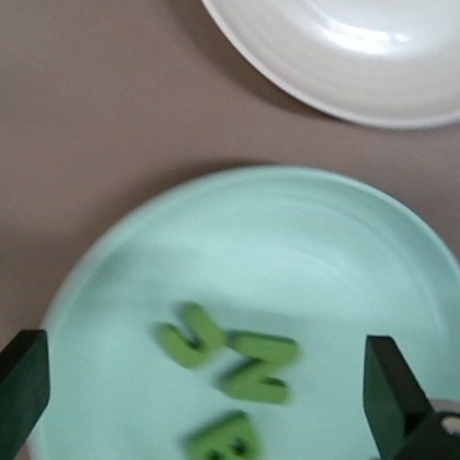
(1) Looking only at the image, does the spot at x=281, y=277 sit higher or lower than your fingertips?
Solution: In the image, the spot at x=281, y=277 appears higher than the fingertips.
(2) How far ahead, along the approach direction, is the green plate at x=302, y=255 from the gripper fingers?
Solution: Only counting the approach direction, the green plate is forward of the fingertip plane by 8.2 centimeters.
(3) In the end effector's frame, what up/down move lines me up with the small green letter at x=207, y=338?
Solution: For the arm to point straight at the small green letter at x=207, y=338, its up/down shift in the end effector's frame is 2.4 centimeters down.
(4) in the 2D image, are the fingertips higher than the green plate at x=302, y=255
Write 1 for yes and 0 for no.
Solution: 0.
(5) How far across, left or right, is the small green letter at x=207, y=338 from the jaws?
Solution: Centering the tool tip on the small green letter at x=207, y=338 calls for a sideways translation of 0.5 centimeters to the left.
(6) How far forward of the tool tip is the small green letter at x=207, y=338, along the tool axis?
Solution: The axial distance from the jaws to the small green letter at x=207, y=338 is 6.9 centimeters.
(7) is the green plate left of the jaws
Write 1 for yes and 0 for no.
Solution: 0
